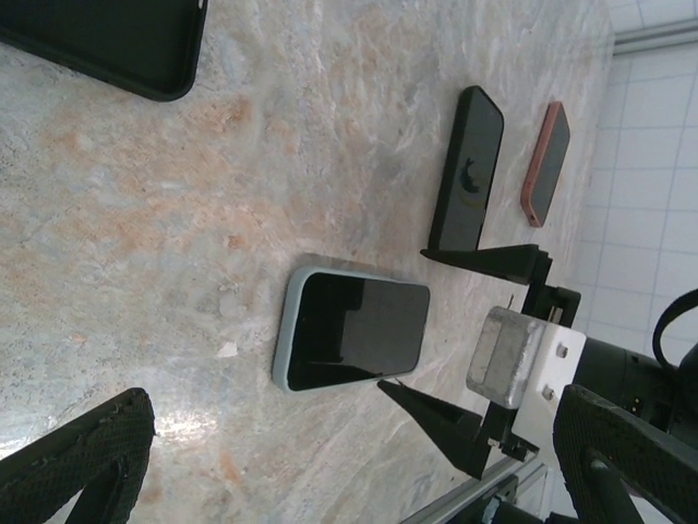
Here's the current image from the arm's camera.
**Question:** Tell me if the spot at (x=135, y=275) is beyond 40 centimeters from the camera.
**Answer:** no

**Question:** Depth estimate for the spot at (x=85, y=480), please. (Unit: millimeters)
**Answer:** The camera is 73 millimeters from the spot at (x=85, y=480).

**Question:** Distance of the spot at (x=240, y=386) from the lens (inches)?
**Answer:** Around 8.9 inches.

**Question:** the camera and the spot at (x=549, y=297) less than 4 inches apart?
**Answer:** no

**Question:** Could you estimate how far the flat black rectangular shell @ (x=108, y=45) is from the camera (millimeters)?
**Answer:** Looks like 155 millimeters.

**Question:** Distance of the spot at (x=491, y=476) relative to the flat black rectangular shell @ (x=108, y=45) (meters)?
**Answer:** My estimate is 0.604 meters.

